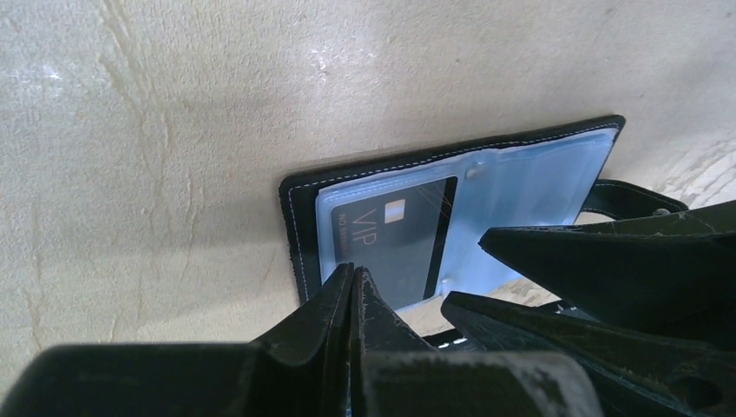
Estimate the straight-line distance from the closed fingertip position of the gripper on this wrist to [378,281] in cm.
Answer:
3.1

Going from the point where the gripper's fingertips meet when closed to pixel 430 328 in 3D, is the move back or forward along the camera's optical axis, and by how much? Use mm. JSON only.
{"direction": "forward", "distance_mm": 102}

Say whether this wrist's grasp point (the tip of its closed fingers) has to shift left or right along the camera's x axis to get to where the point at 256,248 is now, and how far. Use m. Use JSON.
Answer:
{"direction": "left", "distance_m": 0.039}

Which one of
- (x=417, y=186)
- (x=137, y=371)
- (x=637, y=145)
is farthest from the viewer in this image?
(x=637, y=145)

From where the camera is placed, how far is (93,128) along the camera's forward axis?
0.10 metres

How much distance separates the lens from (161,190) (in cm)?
12.0

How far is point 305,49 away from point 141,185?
6.7 centimetres

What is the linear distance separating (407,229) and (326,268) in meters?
0.04

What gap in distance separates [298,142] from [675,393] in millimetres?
125

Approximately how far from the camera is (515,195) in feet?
0.56

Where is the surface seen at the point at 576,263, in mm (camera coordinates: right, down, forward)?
(82, 21, 149)

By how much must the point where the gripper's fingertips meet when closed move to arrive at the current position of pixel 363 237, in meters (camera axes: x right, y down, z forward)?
(0.004, -0.014, 0.005)

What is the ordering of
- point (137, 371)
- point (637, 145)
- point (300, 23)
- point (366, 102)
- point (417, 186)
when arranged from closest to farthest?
point (137, 371) < point (300, 23) < point (366, 102) < point (417, 186) < point (637, 145)

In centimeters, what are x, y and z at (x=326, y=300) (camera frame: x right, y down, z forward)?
(-1.3, 2.4, 10.3)

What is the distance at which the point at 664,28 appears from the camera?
0.15 meters

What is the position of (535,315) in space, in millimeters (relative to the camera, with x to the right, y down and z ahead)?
(54, 35, 124)

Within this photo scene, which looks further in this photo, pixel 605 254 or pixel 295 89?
pixel 605 254

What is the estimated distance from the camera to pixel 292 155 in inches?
5.05

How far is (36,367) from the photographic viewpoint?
0.03 m

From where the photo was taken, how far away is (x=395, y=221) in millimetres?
154

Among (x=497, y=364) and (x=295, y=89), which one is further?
(x=295, y=89)

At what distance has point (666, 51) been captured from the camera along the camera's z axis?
6.19 inches

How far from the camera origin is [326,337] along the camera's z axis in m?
0.08

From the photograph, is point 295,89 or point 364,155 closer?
point 295,89

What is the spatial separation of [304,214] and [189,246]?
0.147 ft

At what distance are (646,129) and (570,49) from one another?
8.2 cm
